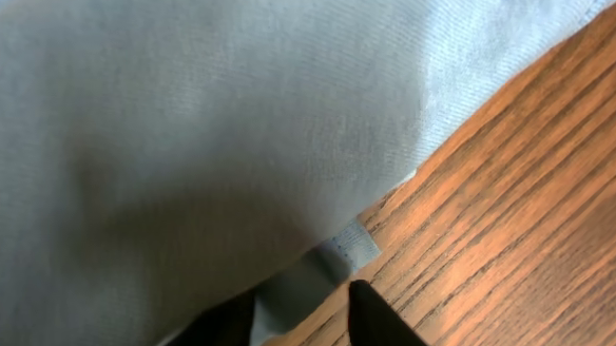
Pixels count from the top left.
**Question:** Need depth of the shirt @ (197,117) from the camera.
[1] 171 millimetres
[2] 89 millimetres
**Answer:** 2

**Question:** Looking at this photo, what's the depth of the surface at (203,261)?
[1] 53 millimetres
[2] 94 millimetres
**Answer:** 2

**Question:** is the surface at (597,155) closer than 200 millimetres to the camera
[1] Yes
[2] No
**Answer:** 1

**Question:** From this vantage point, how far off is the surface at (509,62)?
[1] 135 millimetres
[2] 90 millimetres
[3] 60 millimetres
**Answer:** 2

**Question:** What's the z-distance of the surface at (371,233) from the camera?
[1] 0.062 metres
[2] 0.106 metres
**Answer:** 2

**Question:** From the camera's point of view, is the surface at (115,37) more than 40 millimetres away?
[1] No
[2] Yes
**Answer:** 2

